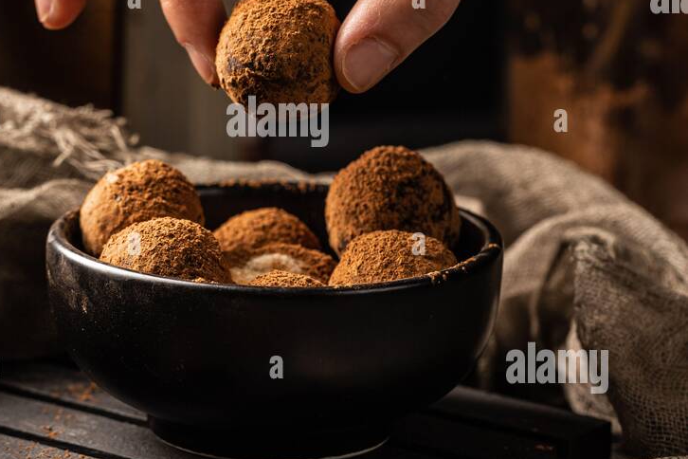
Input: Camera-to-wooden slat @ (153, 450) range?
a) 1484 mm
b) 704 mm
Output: b)
